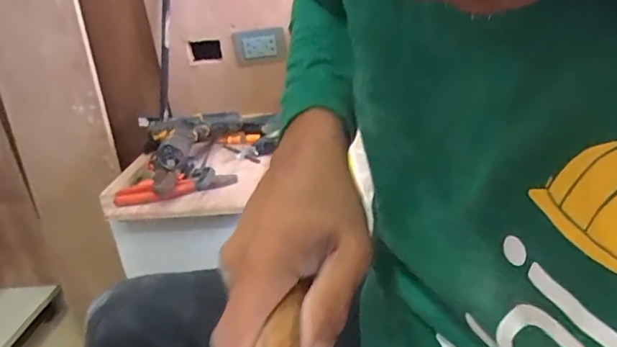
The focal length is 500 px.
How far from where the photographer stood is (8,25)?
1049 millimetres

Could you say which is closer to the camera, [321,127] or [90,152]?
[321,127]

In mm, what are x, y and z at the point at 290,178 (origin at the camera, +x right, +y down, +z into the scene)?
(-11, 3, 307)

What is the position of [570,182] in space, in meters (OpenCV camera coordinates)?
(0.095, 0.003, 0.181)

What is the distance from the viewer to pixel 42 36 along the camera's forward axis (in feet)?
3.596

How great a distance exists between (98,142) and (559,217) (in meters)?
1.083

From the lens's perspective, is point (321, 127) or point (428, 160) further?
point (321, 127)

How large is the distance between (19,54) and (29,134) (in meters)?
0.170

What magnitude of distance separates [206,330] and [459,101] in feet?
1.196

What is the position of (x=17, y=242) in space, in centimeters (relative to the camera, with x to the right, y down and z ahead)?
(-77.2, 18.2, 132.3)

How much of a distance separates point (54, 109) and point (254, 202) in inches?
36.74

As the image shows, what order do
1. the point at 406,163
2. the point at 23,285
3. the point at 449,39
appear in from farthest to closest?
the point at 23,285, the point at 406,163, the point at 449,39

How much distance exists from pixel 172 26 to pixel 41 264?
82.1 centimetres

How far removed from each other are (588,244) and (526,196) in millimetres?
31

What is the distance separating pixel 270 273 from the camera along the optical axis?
25.5cm

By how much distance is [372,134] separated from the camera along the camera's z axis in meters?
0.318

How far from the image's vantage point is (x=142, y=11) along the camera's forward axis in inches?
42.01

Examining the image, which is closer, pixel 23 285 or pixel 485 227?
pixel 485 227

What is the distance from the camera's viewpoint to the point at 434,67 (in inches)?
9.49

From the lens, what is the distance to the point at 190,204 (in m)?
0.790

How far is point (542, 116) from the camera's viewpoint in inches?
7.47

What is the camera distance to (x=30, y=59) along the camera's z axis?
1.061 metres

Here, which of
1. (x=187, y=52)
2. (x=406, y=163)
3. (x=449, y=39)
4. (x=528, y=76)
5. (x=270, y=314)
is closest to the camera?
(x=528, y=76)
